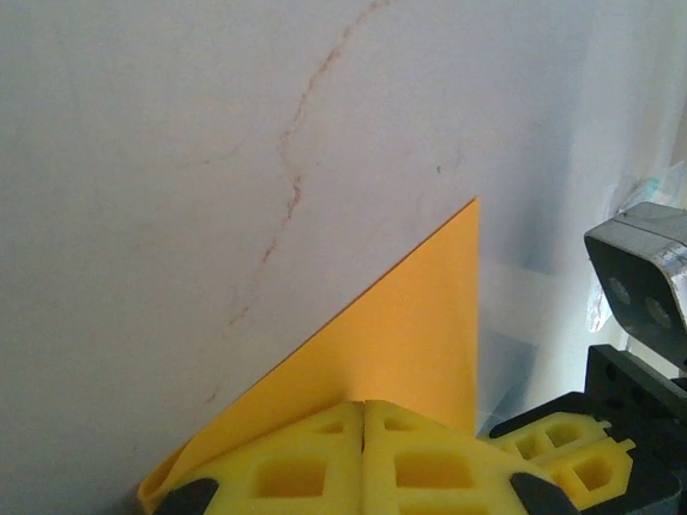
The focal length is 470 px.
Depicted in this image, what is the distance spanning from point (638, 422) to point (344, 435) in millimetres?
118

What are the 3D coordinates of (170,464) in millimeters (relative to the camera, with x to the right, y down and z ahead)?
(-24, 29, 66)

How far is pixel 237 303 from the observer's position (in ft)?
0.224

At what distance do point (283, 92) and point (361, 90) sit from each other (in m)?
0.018

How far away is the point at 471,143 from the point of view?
0.371 ft

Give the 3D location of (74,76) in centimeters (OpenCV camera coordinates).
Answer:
(-2.6, -1.7, 4.5)

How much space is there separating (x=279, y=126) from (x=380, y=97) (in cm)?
2.4

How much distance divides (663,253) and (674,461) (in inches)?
2.31

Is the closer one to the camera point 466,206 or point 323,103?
point 323,103

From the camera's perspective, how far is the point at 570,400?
0.167m

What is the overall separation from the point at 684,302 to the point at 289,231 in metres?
0.108

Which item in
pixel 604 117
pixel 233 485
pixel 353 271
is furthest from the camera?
pixel 604 117

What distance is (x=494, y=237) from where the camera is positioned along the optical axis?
0.139 meters

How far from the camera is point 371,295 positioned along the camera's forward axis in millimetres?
93

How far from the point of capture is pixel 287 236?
0.072 meters

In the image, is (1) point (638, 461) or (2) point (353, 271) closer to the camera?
(2) point (353, 271)

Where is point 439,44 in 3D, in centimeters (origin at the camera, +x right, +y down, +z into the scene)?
(1.9, -4.2, 9.2)

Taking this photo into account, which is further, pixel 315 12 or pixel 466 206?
pixel 466 206

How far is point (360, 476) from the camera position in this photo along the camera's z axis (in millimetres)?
65

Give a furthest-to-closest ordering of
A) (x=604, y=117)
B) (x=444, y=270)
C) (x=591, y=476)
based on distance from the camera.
1. (x=604, y=117)
2. (x=591, y=476)
3. (x=444, y=270)

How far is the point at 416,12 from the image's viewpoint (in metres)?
0.084

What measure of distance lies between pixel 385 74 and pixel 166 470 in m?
0.071

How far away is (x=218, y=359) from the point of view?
0.068 metres
